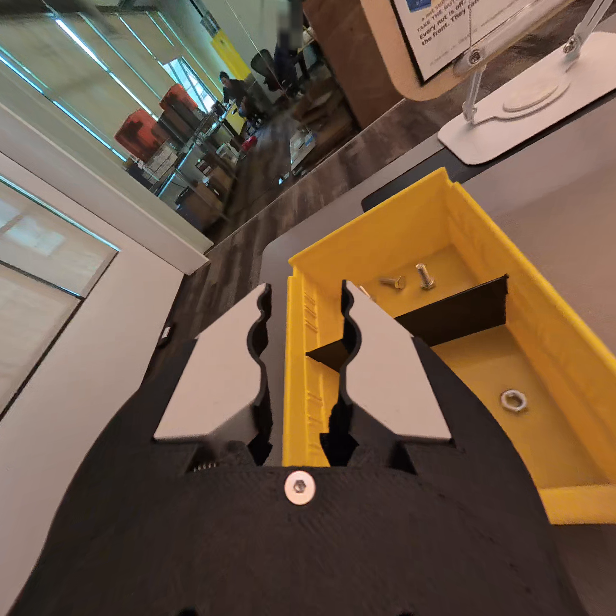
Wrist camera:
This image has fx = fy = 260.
Seen from the camera, the spot at pixel 244,204 lies at a depth of 354 cm.
Seen from the camera, the spot at pixel 389,88 lies at a depth of 219 cm.
Seen from the camera, the spot at pixel 175,493 lies at a depth of 5 cm.
Seen from the camera, the spot at pixel 97,388 lies at a depth of 209 cm.
